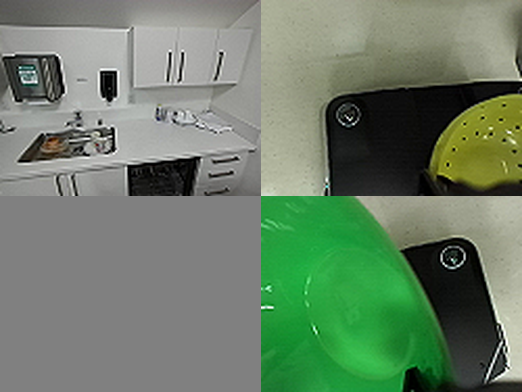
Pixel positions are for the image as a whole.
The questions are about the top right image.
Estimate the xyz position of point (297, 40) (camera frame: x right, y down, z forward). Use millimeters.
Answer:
(-380, -233, 778)

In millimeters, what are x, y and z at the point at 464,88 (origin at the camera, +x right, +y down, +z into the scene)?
(232, -30, 595)

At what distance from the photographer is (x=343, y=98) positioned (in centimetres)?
46.1

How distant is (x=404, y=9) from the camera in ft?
3.00

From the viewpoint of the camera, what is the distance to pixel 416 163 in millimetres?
455

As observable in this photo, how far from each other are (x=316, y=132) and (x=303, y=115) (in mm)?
78

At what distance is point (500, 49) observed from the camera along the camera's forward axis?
100.1 centimetres

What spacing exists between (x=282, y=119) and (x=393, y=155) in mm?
475

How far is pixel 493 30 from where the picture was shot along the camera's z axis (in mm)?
1013

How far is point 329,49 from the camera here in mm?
795

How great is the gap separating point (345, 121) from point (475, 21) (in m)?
0.91

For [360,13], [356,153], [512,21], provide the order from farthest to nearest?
1. [512,21]
2. [360,13]
3. [356,153]

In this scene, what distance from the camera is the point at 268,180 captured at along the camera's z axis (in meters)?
0.65

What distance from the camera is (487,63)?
0.97 m

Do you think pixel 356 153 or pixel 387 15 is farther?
pixel 387 15

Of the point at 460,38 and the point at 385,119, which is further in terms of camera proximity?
the point at 460,38

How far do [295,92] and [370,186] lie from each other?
492 mm
